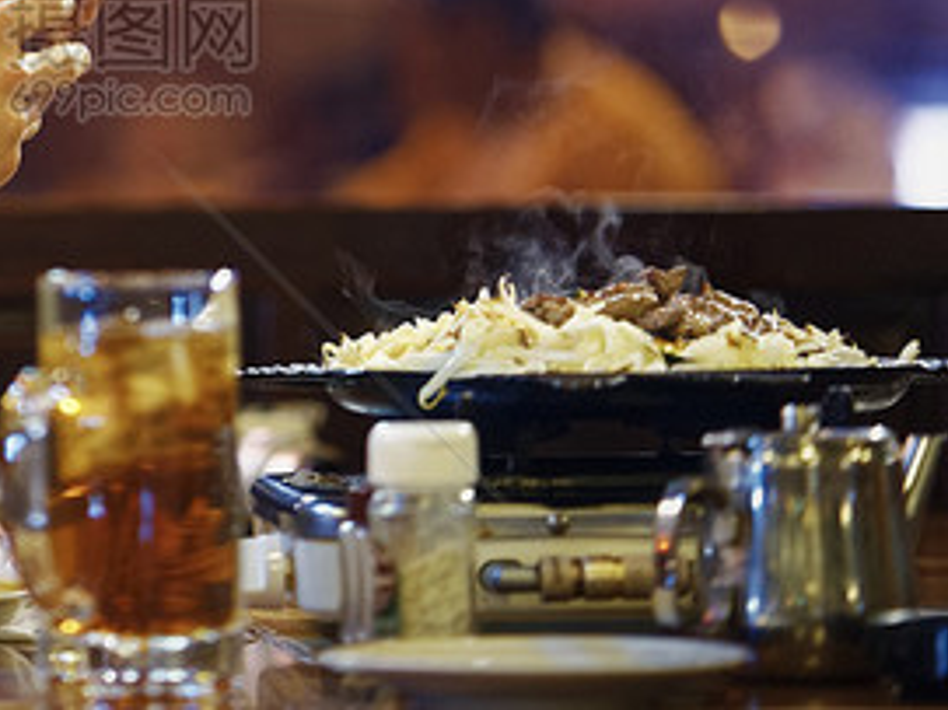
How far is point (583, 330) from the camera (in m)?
1.913
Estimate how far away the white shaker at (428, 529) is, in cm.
170.7
